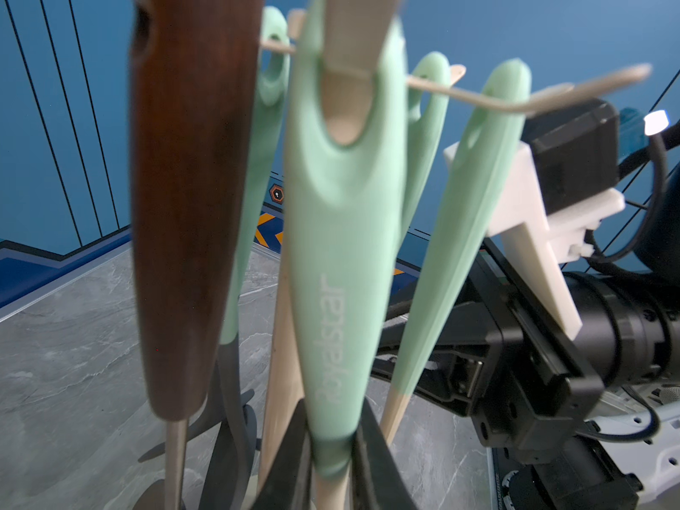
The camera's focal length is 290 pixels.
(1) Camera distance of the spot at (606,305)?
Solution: It's about 14.4 cm away.
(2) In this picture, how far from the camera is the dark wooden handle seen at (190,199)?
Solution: That's 5.0 cm.
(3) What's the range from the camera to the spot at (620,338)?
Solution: I'd say 13.9 cm.
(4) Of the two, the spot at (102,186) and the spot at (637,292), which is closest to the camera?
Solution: It looks like the spot at (637,292) is nearer.
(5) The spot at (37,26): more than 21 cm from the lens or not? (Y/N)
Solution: Y
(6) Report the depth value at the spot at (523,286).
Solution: It's roughly 15.0 cm from the lens.
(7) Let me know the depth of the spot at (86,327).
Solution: It's 42.2 cm away.
